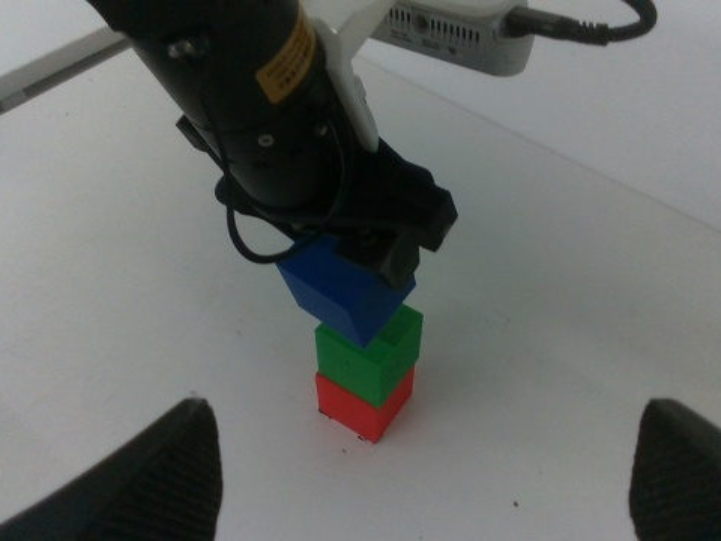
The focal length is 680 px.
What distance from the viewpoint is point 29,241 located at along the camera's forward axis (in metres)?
0.592

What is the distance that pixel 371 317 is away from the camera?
36.7 cm

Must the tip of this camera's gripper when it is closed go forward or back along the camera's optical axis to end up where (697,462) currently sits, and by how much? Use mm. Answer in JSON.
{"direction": "back", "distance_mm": 24}

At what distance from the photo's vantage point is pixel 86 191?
629mm

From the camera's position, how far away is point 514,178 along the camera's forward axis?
652mm

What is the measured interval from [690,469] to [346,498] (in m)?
0.378

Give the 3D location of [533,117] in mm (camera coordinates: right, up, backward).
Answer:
(178, 157, -692)

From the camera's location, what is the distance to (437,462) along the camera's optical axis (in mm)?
466

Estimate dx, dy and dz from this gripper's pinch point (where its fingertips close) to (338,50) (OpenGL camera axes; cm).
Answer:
(-2.0, 11.0, -12.6)

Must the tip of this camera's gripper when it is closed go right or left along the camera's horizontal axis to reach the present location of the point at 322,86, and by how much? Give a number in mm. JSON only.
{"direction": "left", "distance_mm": 25}

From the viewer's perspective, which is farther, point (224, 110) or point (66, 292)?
point (66, 292)

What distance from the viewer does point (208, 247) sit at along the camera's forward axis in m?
0.587

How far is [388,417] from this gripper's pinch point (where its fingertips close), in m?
0.359

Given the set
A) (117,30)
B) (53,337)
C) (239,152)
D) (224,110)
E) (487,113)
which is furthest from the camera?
(487,113)

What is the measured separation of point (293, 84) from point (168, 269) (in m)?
0.371

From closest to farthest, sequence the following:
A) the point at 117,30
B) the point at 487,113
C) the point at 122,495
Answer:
1. the point at 122,495
2. the point at 117,30
3. the point at 487,113

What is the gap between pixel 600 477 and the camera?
18.15 inches

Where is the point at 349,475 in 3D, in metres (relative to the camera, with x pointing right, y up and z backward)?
(-0.007, -0.138, -0.460)

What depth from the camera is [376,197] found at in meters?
0.279

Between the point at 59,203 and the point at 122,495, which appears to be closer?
the point at 122,495

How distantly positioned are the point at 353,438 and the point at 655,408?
1.255 ft

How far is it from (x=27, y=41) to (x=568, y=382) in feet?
2.231

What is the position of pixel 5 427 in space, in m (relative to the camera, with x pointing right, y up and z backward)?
(-0.245, -0.109, -0.484)

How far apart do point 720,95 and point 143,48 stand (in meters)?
0.512

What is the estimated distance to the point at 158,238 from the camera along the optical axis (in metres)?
0.592

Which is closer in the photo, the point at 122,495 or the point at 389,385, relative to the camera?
the point at 122,495

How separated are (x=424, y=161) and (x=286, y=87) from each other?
450 millimetres
